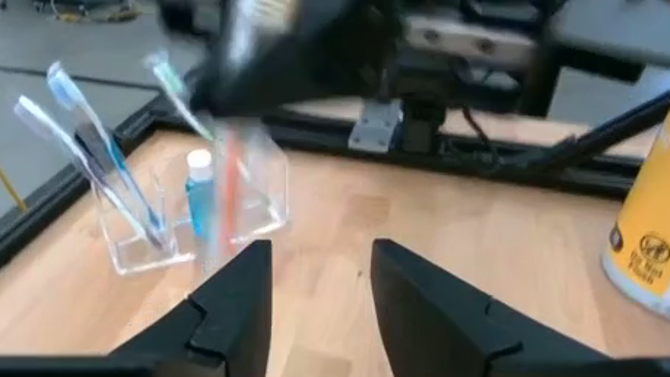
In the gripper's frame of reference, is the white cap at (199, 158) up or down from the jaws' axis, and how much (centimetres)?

Shift 8.3 centimetres down.

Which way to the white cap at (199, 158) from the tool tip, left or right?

Easy: left.

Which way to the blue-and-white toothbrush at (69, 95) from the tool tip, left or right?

Easy: left.

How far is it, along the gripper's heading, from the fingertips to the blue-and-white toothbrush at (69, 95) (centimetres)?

29.0 centimetres.

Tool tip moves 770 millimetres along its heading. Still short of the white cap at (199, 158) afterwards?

No

